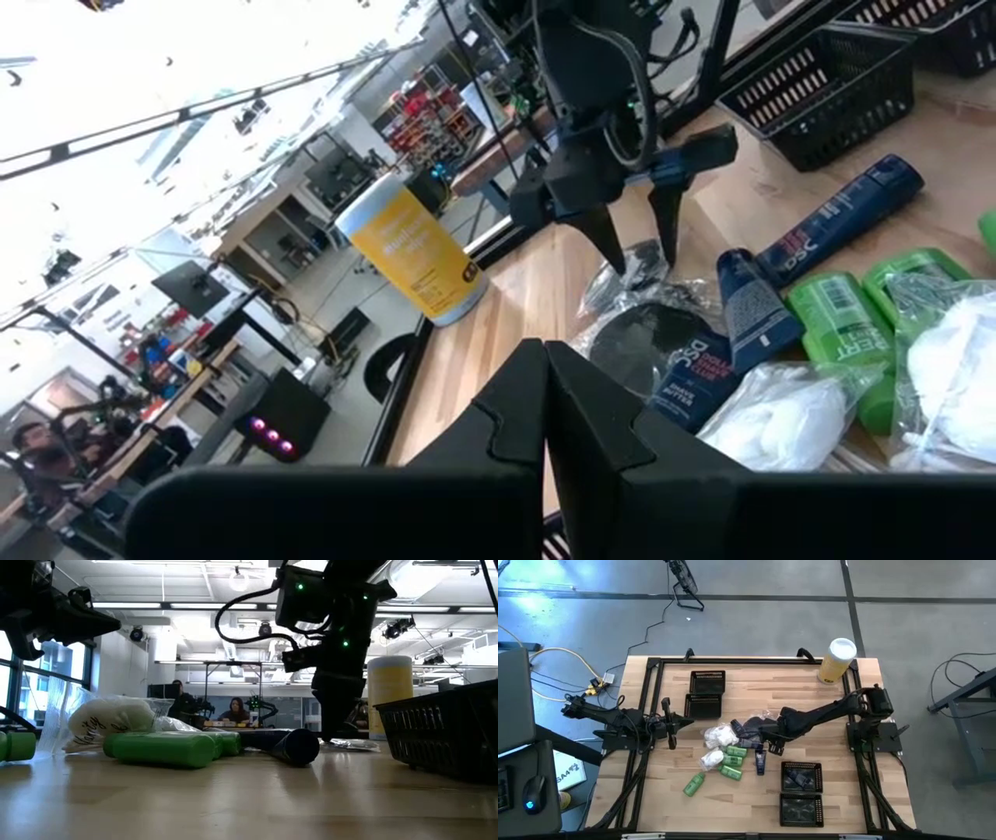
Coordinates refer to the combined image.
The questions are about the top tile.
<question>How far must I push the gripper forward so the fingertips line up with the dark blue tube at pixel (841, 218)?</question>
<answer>approx. 223 millimetres</answer>
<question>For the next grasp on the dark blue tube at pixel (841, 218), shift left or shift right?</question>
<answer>right</answer>
